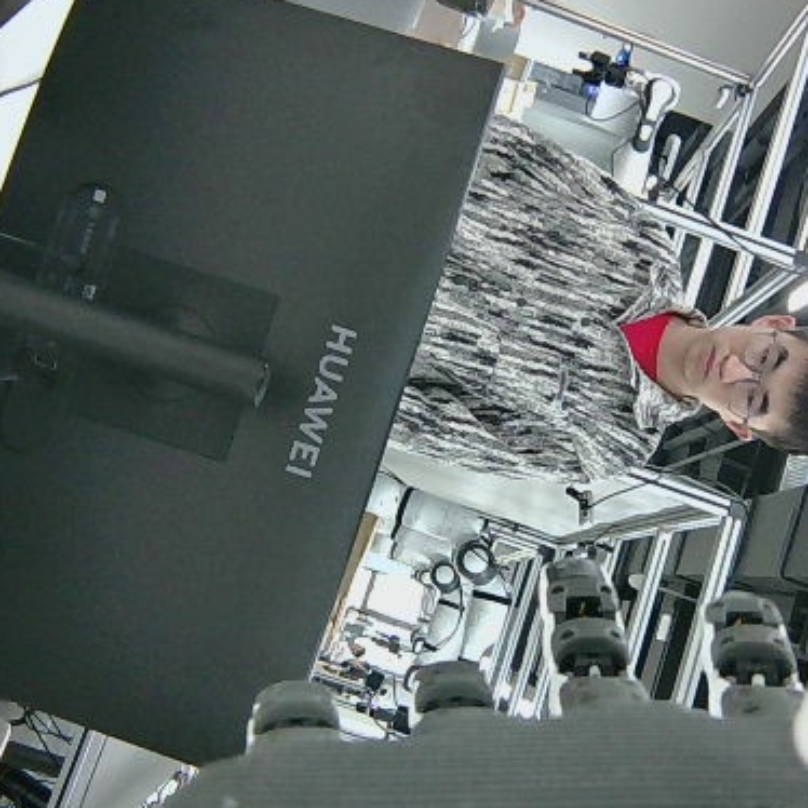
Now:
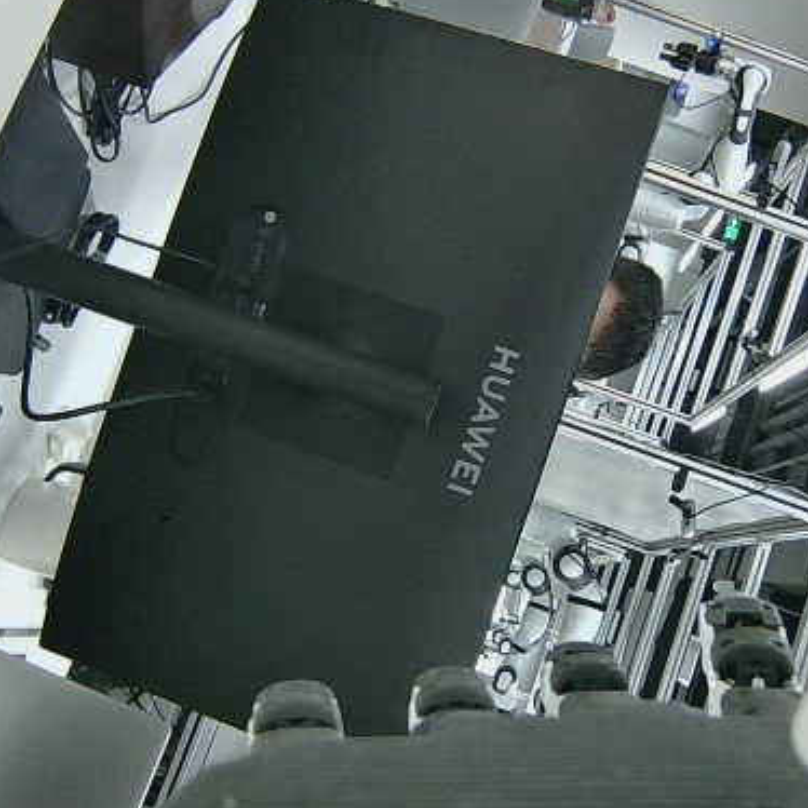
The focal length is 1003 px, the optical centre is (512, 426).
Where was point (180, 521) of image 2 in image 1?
[9, 511]
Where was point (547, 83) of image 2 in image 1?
[381, 60]
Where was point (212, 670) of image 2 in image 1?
[46, 664]
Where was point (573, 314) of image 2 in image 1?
[412, 294]
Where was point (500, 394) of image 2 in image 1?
[337, 374]
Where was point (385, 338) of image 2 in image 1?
[220, 318]
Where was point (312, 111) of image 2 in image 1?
[141, 87]
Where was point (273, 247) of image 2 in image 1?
[103, 227]
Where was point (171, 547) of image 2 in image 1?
[1, 538]
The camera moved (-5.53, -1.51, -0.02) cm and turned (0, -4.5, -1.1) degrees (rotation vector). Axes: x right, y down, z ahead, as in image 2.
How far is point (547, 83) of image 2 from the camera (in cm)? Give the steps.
Match in image 1: (381, 60)
Lens distortion: small
With the camera's turn undone = (381, 60) rotated by (0, 4.5, 1.1) degrees = (467, 61)
Parallax in x = 467 - 547 = -80 px
Pixels from centre = 467 - 512 = -45 px
Depth = (focal length · move right - pixels from centre · move ahead) / parallax = (1003 · (-5.53) - (-45) · (-0.02)) / (-80) = (-5546.59 - 0.9) / (-80) = -5547.49 / (-80) = 69.3 cm
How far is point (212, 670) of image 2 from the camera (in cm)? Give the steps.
Match in image 1: (46, 664)
Lens distortion: small
With the camera's turn undone = (46, 664) rotated by (0, 4.5, 1.1) degrees = (134, 648)
Parallax in x = 134 - 212 = -78 px
Pixels from centre = 134 - 512 = -378 px
Depth = (focal length · move right - pixels from centre · move ahead) / parallax = (1003 · (-5.53) - (-378) · (-0.02)) / (-78) = (-5546.59 - 7.56) / (-78) = -5554.15 / (-78) = 71.2 cm
